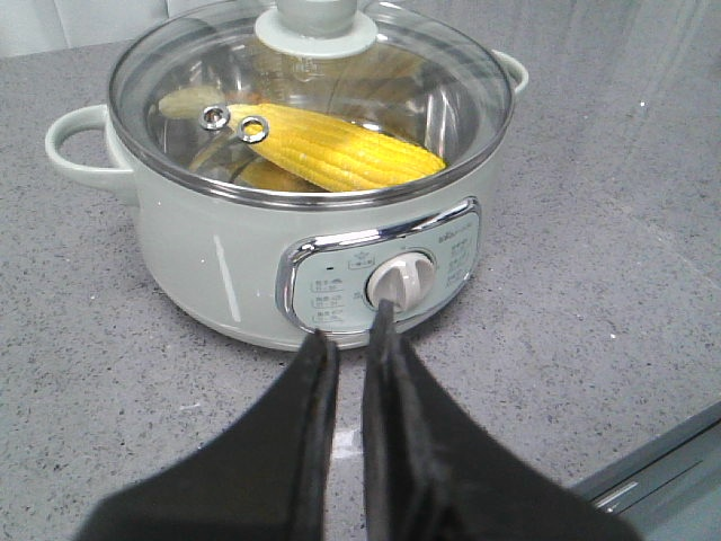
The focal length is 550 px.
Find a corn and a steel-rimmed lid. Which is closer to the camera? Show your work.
Corn: pixel (341, 157), depth ≈ 36.3 cm
Steel-rimmed lid: pixel (216, 79), depth ≈ 40.3 cm
Comparison: 36.3 < 40.3
Closer: corn
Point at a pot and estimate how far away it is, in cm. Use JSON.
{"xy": [266, 265], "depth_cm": 27.9}
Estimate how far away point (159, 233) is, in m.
0.304
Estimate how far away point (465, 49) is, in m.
0.378
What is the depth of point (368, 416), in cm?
11.5
